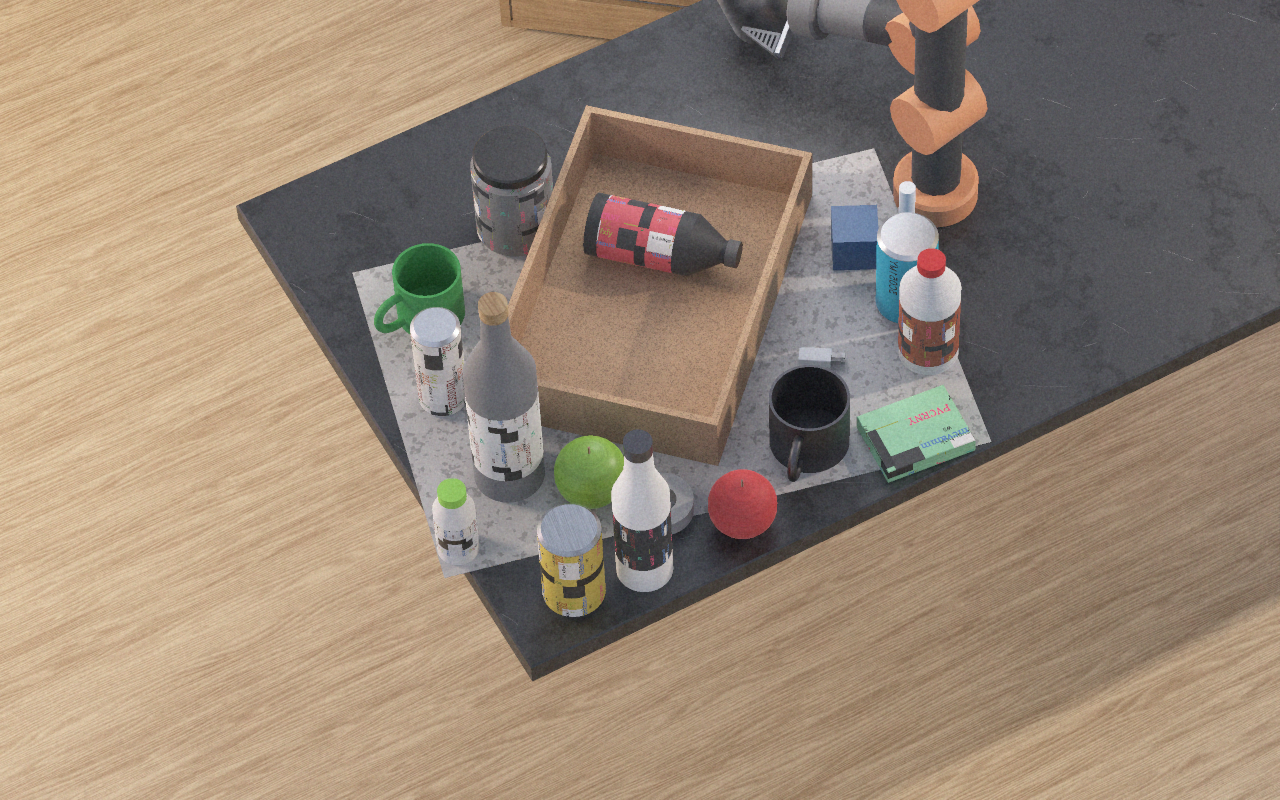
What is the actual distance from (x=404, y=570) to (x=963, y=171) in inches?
39.03

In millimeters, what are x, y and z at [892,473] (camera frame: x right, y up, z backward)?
(267, -78, -4600)

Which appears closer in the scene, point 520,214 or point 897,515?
point 520,214

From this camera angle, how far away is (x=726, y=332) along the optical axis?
4.730 m

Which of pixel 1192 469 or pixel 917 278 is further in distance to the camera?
pixel 1192 469

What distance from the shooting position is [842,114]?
16.099ft

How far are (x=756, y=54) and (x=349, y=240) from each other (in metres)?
0.523

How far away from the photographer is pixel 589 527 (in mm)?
4444

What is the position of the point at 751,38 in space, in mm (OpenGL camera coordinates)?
(125, 406, -4881)

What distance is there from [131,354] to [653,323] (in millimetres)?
1093

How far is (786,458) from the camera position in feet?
15.137

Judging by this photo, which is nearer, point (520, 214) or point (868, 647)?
point (520, 214)

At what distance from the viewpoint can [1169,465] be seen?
5.451 m

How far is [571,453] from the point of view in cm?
456.4

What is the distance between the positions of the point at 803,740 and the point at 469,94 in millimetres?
1103

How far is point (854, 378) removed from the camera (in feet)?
15.394

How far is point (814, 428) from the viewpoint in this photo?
456.0cm
